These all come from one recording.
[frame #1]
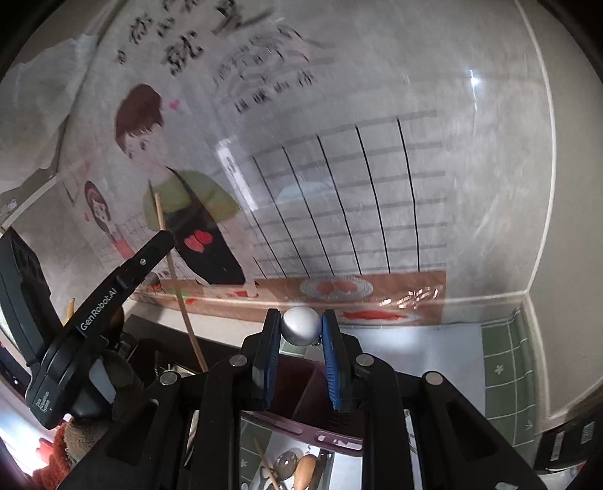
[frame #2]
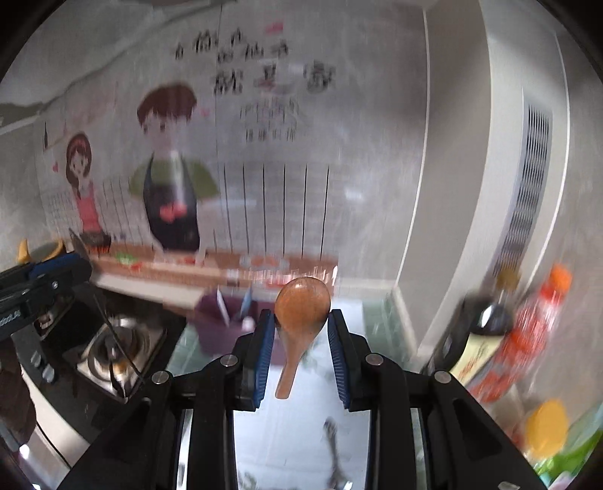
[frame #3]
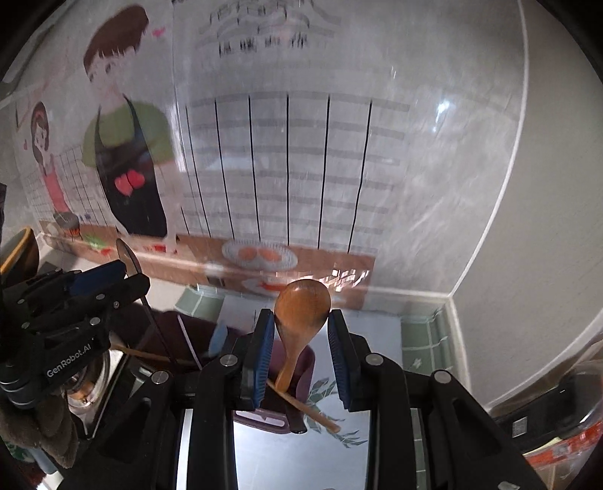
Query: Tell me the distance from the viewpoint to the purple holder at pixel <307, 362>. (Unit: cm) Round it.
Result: 21 centimeters
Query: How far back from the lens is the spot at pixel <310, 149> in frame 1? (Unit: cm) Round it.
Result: 22 centimeters
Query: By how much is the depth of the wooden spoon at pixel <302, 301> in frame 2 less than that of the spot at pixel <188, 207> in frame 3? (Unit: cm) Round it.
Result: 18 centimeters
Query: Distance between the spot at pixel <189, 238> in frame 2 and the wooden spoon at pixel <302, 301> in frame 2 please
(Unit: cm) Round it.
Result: 48 centimeters
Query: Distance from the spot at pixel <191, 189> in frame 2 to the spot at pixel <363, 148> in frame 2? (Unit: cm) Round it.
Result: 36 centimeters
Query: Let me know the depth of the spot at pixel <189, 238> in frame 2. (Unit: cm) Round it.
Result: 52 centimeters
